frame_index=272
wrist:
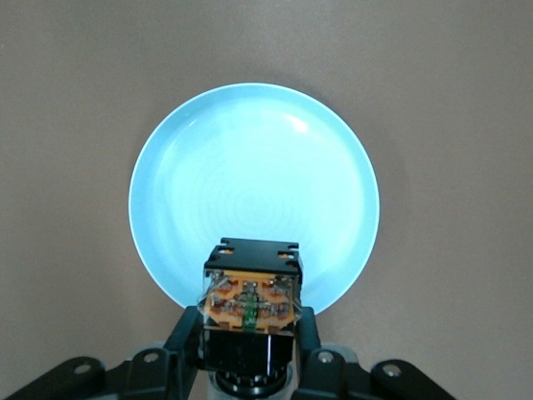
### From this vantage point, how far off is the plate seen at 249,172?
~28.9 centimeters.

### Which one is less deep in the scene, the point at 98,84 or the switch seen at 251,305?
The switch seen at 251,305.

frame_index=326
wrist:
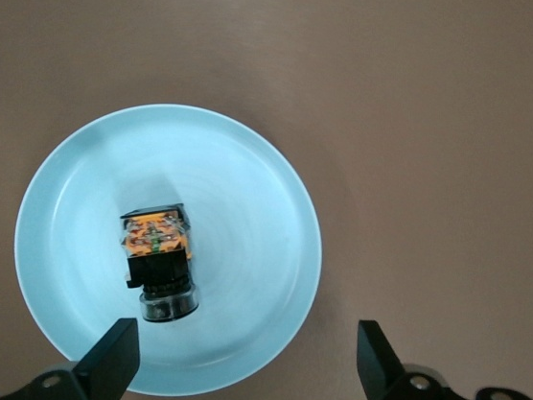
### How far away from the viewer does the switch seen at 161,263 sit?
~21.9 centimeters.

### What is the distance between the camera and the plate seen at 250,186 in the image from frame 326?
~24.2 centimeters.

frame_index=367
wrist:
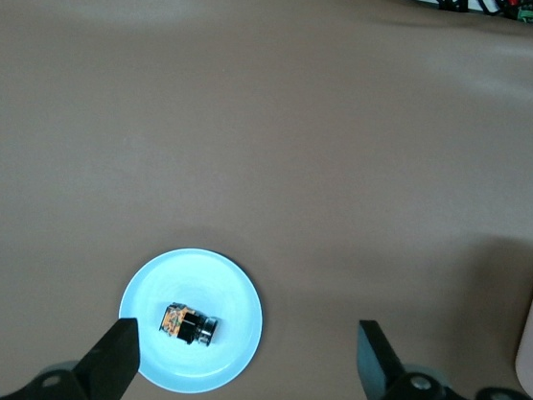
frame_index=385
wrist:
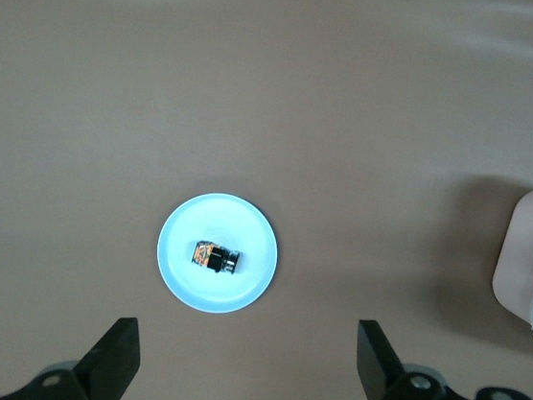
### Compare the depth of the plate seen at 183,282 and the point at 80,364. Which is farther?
The plate seen at 183,282.

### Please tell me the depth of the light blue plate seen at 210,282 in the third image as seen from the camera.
~49.8 centimeters.

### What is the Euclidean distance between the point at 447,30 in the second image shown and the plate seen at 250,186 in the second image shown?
~16.3 centimeters.

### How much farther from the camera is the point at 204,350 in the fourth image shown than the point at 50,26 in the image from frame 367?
8.4 centimeters.

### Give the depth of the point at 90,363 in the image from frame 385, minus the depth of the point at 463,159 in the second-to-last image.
-38.4 centimeters.

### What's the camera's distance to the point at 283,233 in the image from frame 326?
~24.7 centimeters.

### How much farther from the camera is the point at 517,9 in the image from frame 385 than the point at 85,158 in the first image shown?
26.4 centimeters.

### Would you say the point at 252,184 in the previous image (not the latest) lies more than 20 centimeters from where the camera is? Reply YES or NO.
YES.

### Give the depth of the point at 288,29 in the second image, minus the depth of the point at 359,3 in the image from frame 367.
-27.9 centimeters.

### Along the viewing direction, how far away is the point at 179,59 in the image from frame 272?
~28.0 centimeters.

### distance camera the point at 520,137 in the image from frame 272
~28.2 centimeters.

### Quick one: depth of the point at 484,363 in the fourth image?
~58.3 centimeters.

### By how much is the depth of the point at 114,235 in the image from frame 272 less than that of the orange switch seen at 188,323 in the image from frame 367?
16.6 centimeters.

